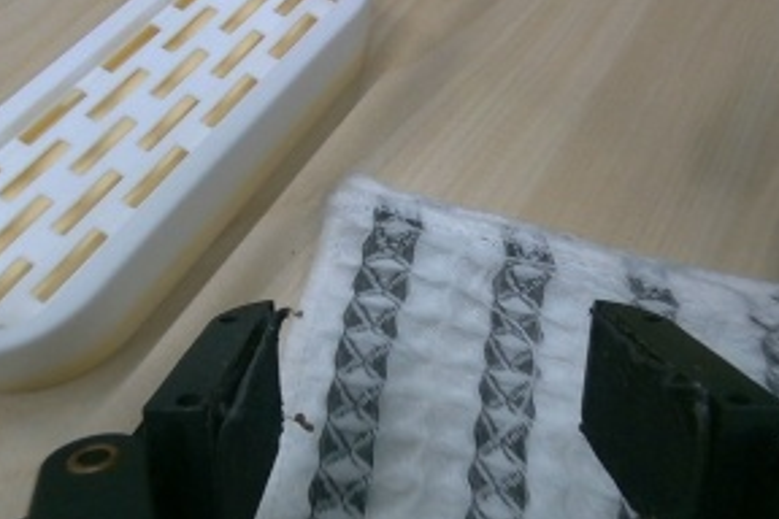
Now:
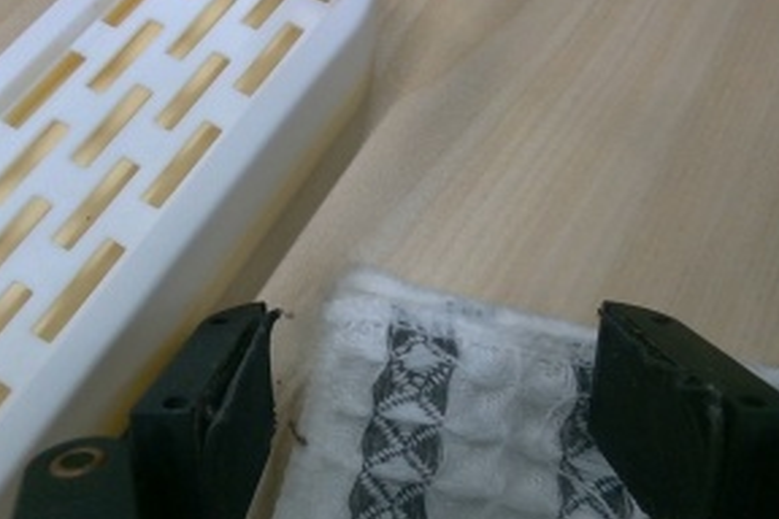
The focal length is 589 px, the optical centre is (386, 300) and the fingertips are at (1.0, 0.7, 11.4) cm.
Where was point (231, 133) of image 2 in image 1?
[261, 84]
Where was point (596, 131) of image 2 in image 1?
[528, 100]
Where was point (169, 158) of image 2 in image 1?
[220, 97]
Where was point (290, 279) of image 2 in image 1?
[303, 189]
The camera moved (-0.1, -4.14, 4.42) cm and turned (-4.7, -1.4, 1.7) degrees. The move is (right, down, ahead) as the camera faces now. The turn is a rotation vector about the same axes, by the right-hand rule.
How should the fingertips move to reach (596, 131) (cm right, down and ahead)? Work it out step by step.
Same point in image 1: (528, 100)
Lens distortion: small
With the camera's turn undone = (528, 100) rotated by (4.7, 1.4, -1.7) degrees = (541, 38)
Shift in y = 38 - 131 = -93 px
Pixels from centre = 38 - 300 = -262 px
Depth = (focal length * move down - pixels from centre * move ahead) / shift = (589 * (-4.14) - (-262) * 4.42) / (-93) = (-2438.46 - (-1158.04)) / (-93) = -1280.42 / (-93) = 13.8 cm
Right of the camera = (x - centre x) * depth / focal length = (596 - 386) * 13.8 / 589 = 4.9 cm
Down from the camera = (y - centre y) * depth / focal length = (131 - 300) * 13.8 / 589 = -4.0 cm
From the fingertips = (right, down, depth) - fingertips = (4.9, -4.0, 13.8) - (1.0, 0.7, 11.4) = (3.9, -4.7, 2.4) cm
Is that point where the fingertips would close? no
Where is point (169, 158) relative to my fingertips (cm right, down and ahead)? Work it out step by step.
Same point in image 1: (220, 97)
Lens distortion: small
With the camera's turn undone = (220, 97) rotated by (4.7, 1.4, -1.7) degrees = (224, 48)
Shift in y = 48 - 158 = -110 px
Pixels from centre = 48 - 300 = -252 px
Depth = (focal length * move down - pixels from centre * move ahead) / shift = (589 * (-4.14) - (-252) * 4.42) / (-110) = (-2438.46 - (-1113.84)) / (-110) = -1324.62 / (-110) = 12.0 cm
Right of the camera = (x - centre x) * depth / focal length = (169 - 386) * 12.0 / 589 = -4.4 cm
Down from the camera = (y - centre y) * depth / focal length = (158 - 300) * 12.0 / 589 = -2.9 cm
From the fingertips = (right, down, depth) - fingertips = (-4.4, -2.9, 12.0) - (1.0, 0.7, 11.4) = (-5.4, -3.6, 0.6) cm
Is that point where the fingertips would close? no
